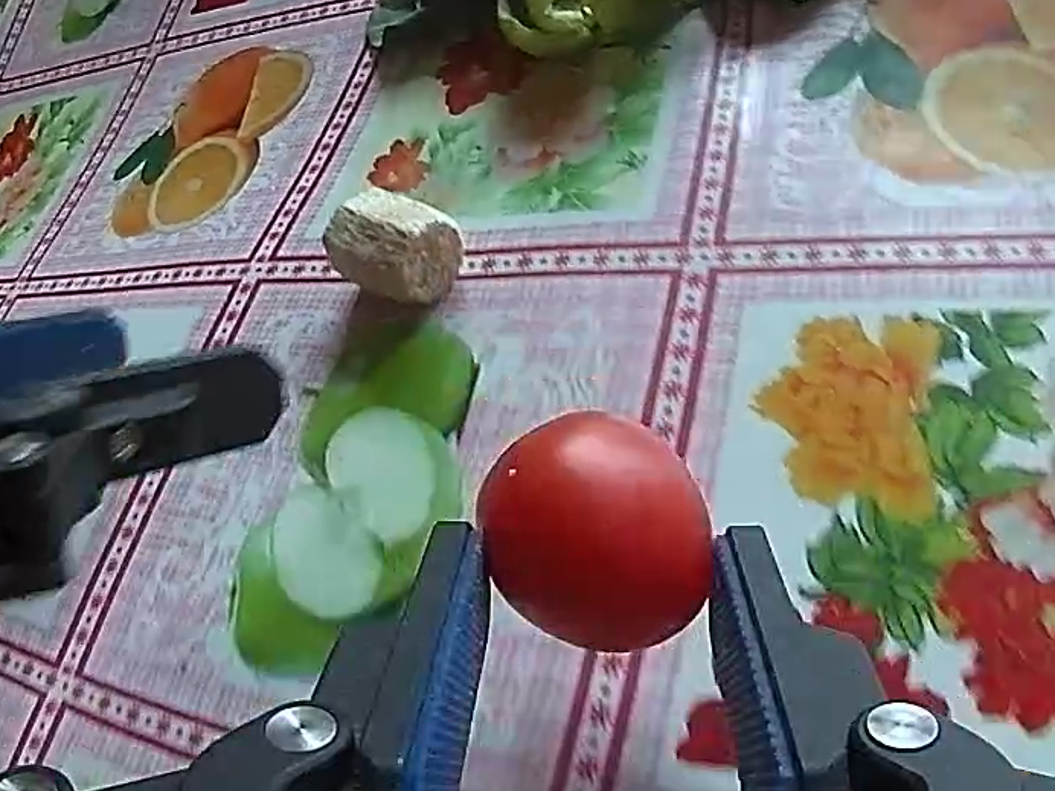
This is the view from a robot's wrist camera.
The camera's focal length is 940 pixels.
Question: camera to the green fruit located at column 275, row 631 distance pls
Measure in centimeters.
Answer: The camera sees the green fruit located at column 275, row 631 at a depth of 17.2 cm.

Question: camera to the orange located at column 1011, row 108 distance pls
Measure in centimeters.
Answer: The camera sees the orange located at column 1011, row 108 at a depth of 20.2 cm.

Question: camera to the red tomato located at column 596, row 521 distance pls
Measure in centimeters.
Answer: The camera sees the red tomato located at column 596, row 521 at a depth of 11.4 cm.

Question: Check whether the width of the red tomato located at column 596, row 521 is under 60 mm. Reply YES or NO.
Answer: YES

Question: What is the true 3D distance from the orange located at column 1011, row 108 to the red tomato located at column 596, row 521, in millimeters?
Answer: Straight-line distance, the orange located at column 1011, row 108 to the red tomato located at column 596, row 521: 151 mm.

